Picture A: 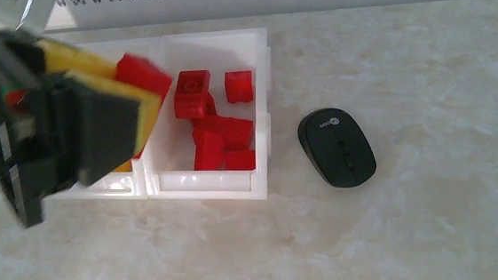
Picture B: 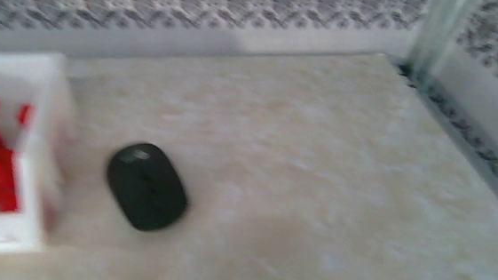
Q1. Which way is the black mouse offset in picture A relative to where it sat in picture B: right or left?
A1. Right.

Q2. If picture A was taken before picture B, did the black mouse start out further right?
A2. Yes.

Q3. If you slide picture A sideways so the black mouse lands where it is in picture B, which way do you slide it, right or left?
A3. Left.

